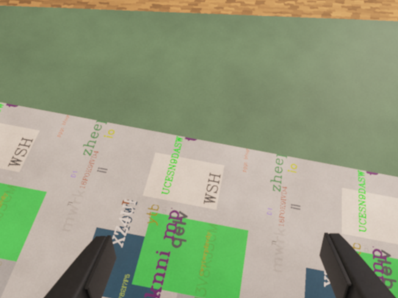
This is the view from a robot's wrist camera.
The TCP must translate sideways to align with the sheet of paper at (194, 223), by 14 millimeters left.
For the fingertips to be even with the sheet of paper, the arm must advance 42 millimeters.
